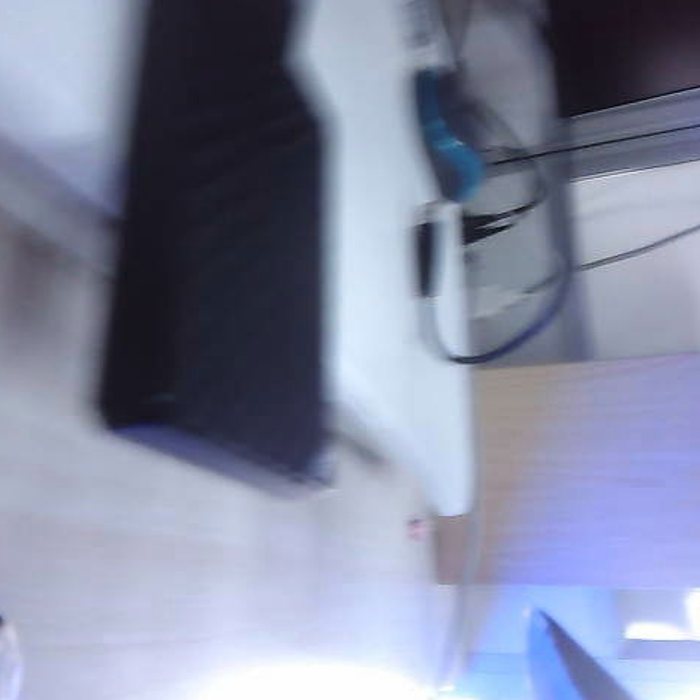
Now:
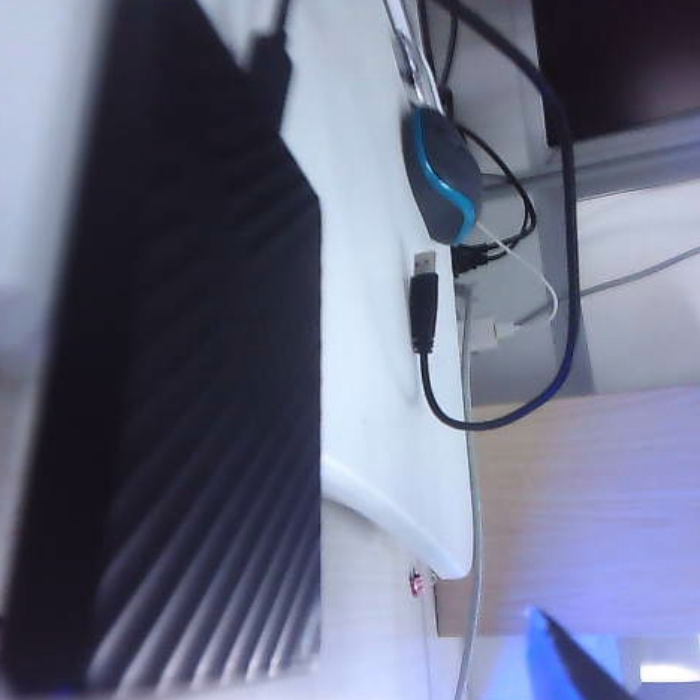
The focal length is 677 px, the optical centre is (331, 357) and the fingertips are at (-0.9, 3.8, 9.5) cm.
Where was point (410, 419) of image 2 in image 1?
[412, 356]
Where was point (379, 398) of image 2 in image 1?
[385, 332]
